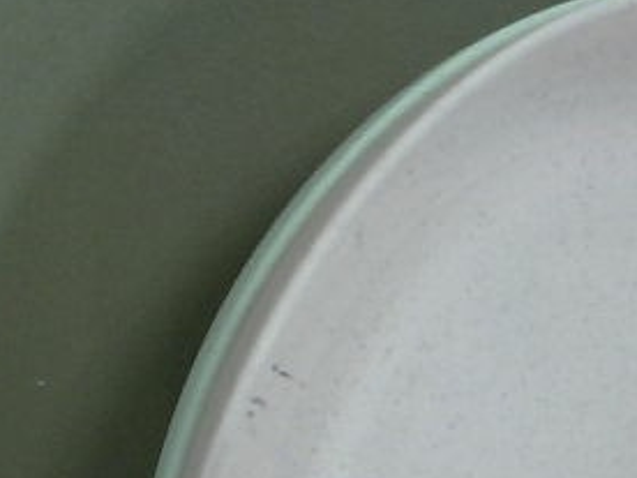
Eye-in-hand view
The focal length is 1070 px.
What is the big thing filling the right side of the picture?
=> A pale, round plate or shallow dish
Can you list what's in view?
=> A pale round dish with a light green edge, on a dark greenish surface
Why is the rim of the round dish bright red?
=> The rim isn't red; its outer edge is pale green.
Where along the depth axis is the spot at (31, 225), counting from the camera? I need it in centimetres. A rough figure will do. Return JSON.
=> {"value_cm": 18}
